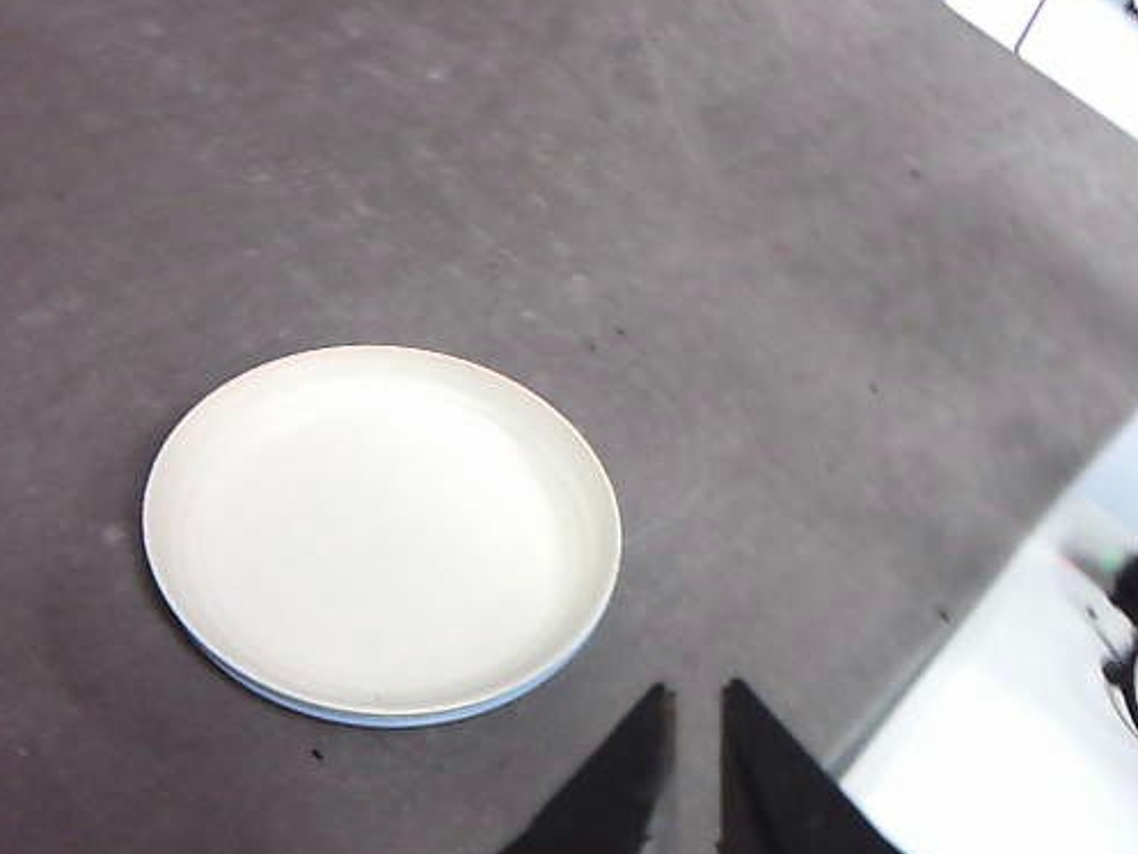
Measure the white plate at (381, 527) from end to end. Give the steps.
Physical span ≈ 21.1 cm
Edges: (143, 536), (621, 536)
Span in the image = 621 - 143 = 478 px
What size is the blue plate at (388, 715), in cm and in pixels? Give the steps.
Physical span ≈ 21.1 cm
Edges: (143, 536), (621, 536)
Span in the image = 621 - 143 = 478 px
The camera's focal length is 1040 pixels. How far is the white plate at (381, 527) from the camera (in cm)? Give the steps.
Depth = focal length * physical span / span in the image = 1040 * 21.1 / 478 = 45.9 cm
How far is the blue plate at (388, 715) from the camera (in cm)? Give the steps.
Depth = focal length * physical span / span in the image = 1040 * 21.1 / 478 = 45.9 cm
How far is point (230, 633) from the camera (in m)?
0.441
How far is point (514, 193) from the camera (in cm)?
67.8
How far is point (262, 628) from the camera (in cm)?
44.7
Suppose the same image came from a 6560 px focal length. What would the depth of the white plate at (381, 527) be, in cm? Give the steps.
Depth = focal length * physical span / span in the image = 6560 * 21.1 / 478 = 289.6 cm
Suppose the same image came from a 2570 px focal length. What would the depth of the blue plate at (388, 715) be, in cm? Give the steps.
Depth = focal length * physical span / span in the image = 2570 * 21.1 / 478 = 113.4 cm
